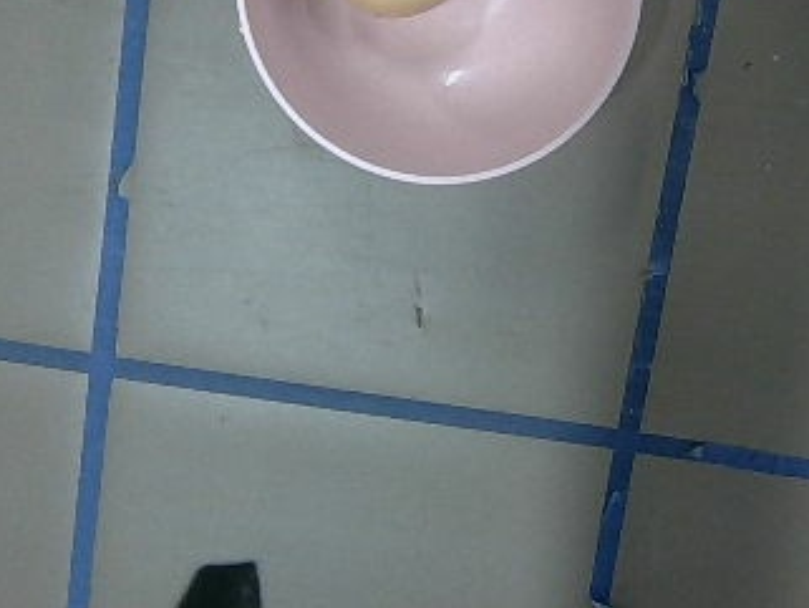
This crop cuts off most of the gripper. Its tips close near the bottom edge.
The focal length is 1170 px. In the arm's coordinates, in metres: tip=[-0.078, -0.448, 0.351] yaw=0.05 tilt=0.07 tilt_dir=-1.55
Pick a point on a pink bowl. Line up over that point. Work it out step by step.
Pink bowl: pixel (457, 92)
Where the gripper would land: (548, 157)
Offset right in the picture ≈ -0.039 m
Offset up in the picture ≈ 0.031 m
Picture right, in the arm's axes = (cos(yaw), sin(yaw)) = (cos(0.05), sin(0.05)) = (0.999, 0.050)
Picture up, in the arm's axes = (-sin(yaw), cos(yaw)) = (-0.050, 0.999)
Move = offset right × picture right + offset up × picture up = -0.039 × (0.999, 0.050) + 0.031 × (-0.050, 0.999) = (-0.041, 0.029) m
Goal = tip + move = (-0.078, -0.448) + (-0.041, 0.029) = (-0.119, -0.419) m
Length of the move = √((-0.041)² + 0.029²) = 0.050 m
Lined up before moving (within 0.02 m)? 0.050 ≥ 0.02, so no
